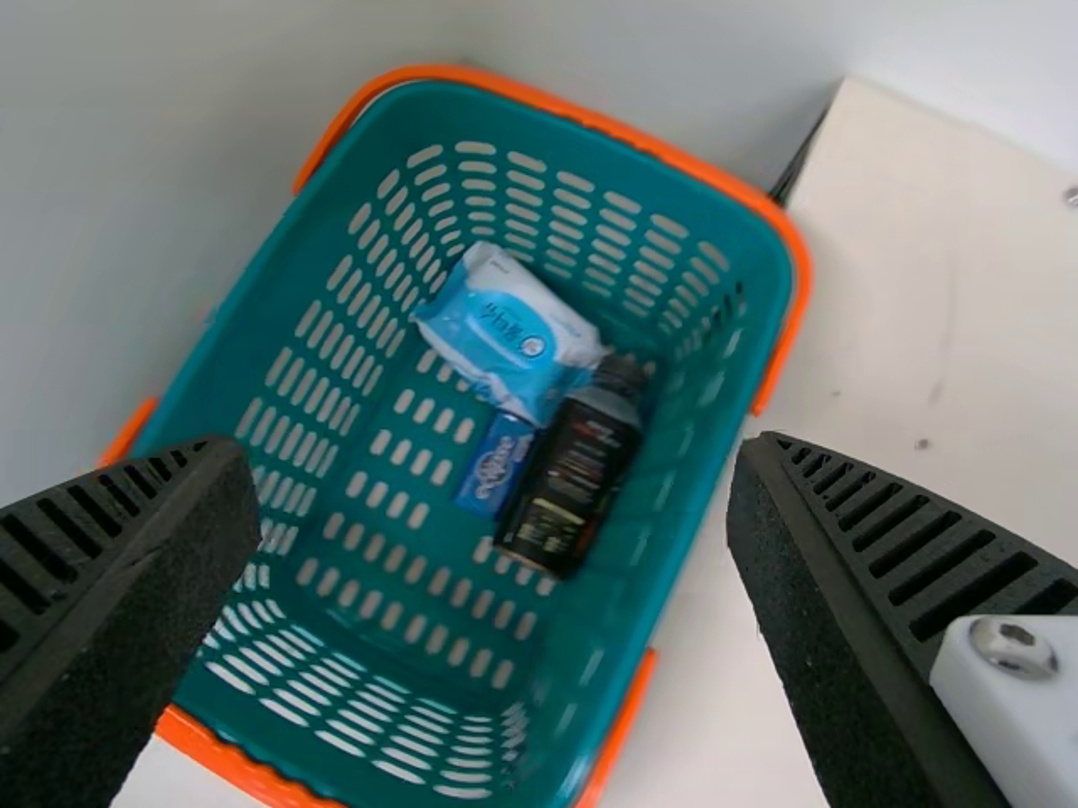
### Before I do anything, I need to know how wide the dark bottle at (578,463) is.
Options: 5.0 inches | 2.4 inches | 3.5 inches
2.4 inches

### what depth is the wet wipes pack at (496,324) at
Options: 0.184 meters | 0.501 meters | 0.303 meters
0.501 meters

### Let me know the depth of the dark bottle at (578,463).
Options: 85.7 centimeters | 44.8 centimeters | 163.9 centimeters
44.8 centimeters

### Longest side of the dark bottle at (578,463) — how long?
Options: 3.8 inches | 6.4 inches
6.4 inches

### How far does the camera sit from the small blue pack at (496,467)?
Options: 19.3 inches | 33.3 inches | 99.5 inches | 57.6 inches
19.3 inches

